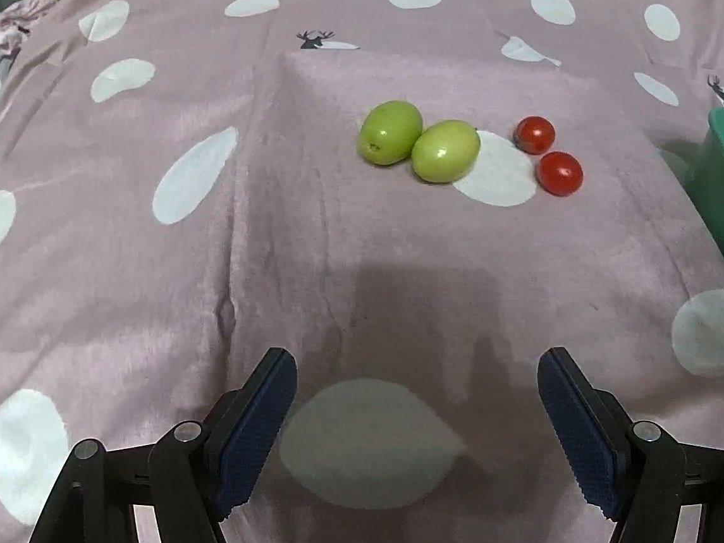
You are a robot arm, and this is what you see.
Q1. If this picture were rotated 180 degrees, would the green fruit seen at [445, 152] end up to the right or left of the red tomato seen at [557, 171]?
A1. right

Q2. Would the red tomato seen at [557, 171] get closer to the centre if the camera's view shifted left?
A2. no

